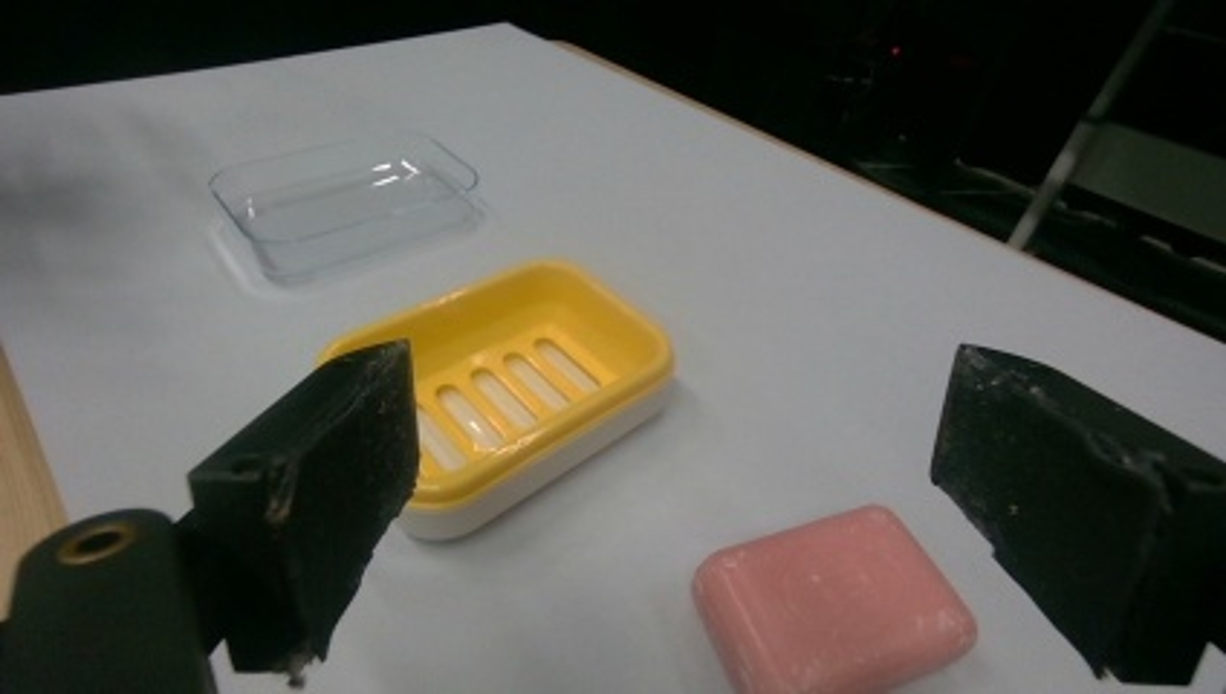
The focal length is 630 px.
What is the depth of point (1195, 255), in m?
1.532
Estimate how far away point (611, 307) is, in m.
0.287
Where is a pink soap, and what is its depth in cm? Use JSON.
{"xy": [837, 614], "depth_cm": 19.1}
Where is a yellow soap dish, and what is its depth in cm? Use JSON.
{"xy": [542, 360], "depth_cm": 28.8}
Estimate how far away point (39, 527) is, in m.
0.218
